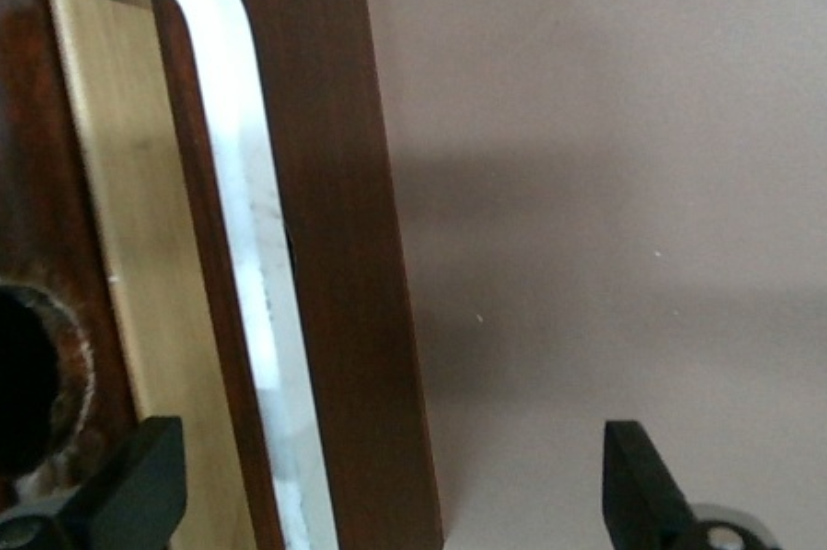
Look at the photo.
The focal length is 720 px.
fingertip centering move for the white U-shaped handle at (258, 275) = 2.8 cm to the left, 4.5 cm up
wrist image vertical delta from the gripper's centerline to the brass plate at (120, 201) = 6.0 cm up
fingertip-to-brass plate at (120, 201) lateral offset = 5.9 cm to the left
